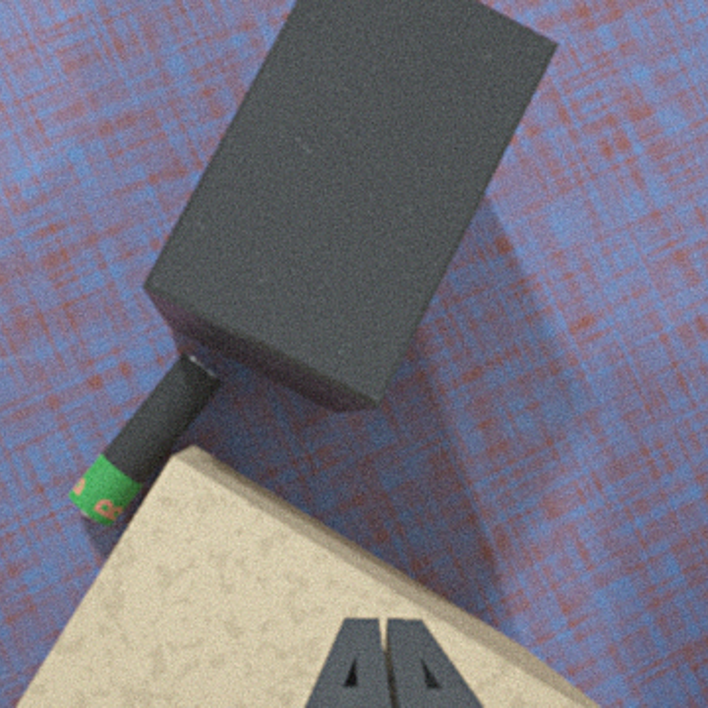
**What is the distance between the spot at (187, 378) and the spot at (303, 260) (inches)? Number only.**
2.7

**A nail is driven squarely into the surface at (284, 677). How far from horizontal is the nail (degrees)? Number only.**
90

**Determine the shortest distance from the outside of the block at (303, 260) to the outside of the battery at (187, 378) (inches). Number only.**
0.2

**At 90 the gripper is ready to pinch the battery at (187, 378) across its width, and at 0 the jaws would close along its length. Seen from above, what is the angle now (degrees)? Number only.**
53

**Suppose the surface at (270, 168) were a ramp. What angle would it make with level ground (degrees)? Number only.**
0

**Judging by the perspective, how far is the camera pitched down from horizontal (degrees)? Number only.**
81

